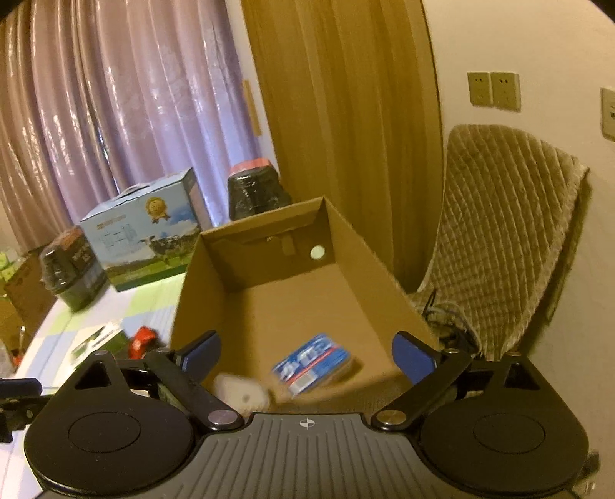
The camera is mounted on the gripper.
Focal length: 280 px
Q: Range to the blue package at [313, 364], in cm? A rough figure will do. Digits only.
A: 31
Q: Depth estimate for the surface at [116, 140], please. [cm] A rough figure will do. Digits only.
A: 119
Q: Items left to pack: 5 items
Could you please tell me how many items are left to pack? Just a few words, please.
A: 5 items left
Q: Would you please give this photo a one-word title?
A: Unpacking
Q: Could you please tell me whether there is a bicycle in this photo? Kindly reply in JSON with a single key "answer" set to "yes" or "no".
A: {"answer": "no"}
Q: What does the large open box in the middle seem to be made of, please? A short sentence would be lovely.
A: It seems to be made of brown cardboard.
